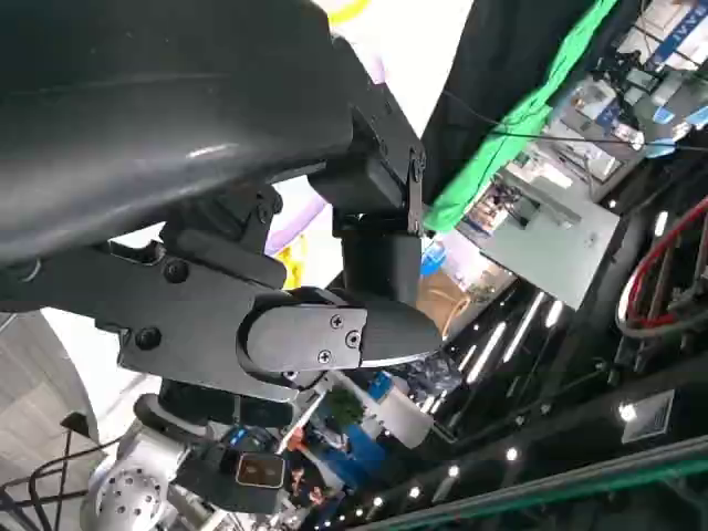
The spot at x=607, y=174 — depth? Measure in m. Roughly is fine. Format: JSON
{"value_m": 5.47}
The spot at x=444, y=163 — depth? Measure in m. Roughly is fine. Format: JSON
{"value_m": 0.98}
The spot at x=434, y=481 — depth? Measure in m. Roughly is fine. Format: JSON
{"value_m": 4.46}
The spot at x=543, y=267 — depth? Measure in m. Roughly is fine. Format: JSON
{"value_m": 1.37}
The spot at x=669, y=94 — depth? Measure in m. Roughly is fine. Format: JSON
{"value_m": 0.99}
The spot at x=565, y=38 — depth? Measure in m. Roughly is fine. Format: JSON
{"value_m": 0.68}
